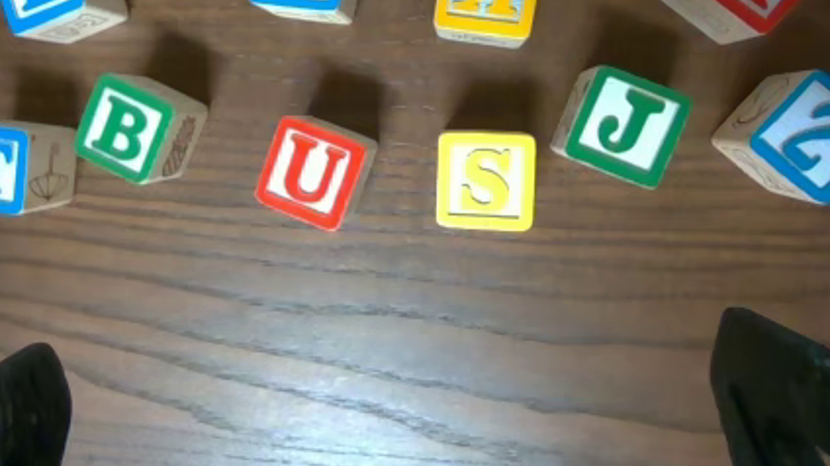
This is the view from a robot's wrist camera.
**how wide the yellow cube seen at (486,161) is (centimetres)? Tell me briefly.**
Just about 2.9 cm.

**What depth would a depth sensor at the camera report for the yellow cube seen at (486,161) (centimetres)? Tell me briefly.**
The depth is 19.8 cm.

**How far back from the lens is the green-topped cube seen at (625,114) (centimetres)? Tell me briefly.**
19.1 cm or so.

